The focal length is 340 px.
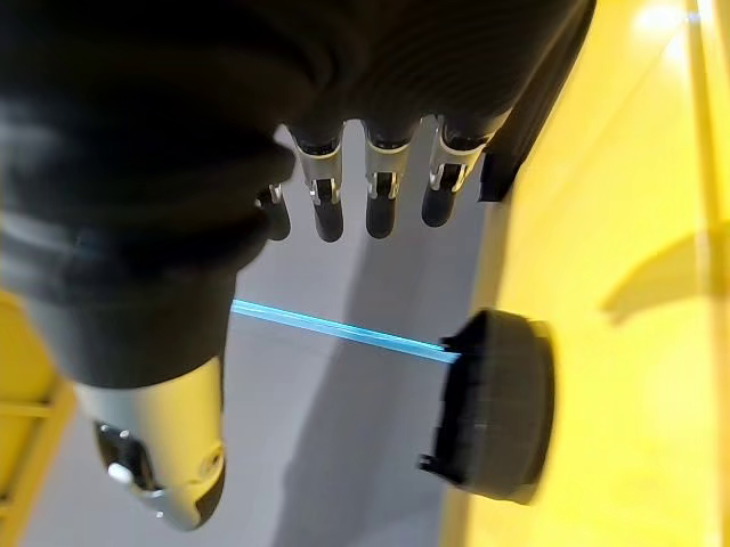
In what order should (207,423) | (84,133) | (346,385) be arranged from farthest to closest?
1. (346,385)
2. (207,423)
3. (84,133)

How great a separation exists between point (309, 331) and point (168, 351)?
0.80 metres

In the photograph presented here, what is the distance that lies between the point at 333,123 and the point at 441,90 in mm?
30

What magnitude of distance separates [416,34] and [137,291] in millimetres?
70

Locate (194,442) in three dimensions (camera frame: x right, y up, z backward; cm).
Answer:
(-5.1, -5.0, -10.9)

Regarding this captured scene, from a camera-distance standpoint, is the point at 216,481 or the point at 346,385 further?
the point at 346,385

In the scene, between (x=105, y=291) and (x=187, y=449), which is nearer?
(x=105, y=291)

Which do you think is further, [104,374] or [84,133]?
[104,374]

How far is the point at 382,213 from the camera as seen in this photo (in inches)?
7.53

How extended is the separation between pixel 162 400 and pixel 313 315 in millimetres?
801

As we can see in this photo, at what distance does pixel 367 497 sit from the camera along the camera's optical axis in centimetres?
74.6

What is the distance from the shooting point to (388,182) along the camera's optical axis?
6.50 inches

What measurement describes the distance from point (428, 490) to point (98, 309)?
0.83 m

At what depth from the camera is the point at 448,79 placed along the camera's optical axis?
73mm

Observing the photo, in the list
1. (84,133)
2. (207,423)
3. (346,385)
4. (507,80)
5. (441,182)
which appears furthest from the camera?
(346,385)

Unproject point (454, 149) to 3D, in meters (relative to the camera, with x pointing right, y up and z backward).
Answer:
(0.036, 0.049, -0.124)

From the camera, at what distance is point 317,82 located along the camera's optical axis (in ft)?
0.21

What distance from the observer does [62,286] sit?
62mm

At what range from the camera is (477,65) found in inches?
2.73

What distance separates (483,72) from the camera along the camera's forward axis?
7.1 centimetres

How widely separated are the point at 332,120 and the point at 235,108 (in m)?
0.04

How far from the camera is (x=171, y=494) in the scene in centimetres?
12.6

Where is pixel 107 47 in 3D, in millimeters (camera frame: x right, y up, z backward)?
(-32, 31, -45)
